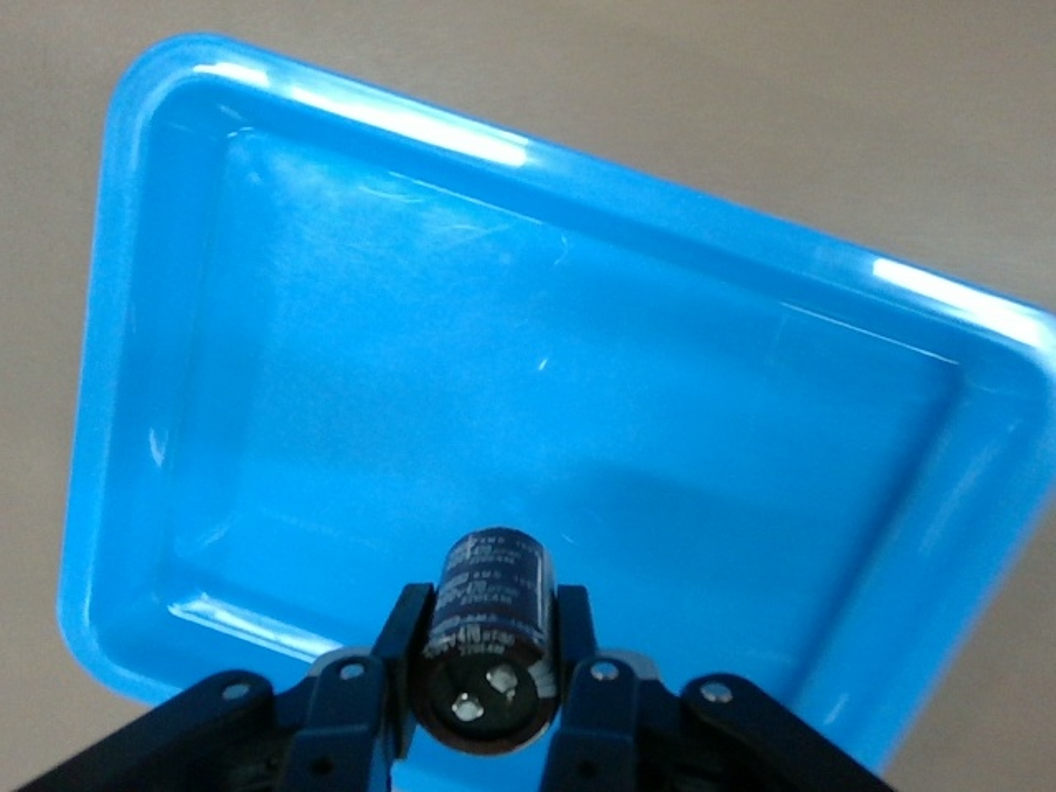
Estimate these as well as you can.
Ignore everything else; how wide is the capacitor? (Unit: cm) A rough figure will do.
3cm

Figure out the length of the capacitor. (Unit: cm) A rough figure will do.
5cm

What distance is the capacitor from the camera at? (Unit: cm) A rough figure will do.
13cm

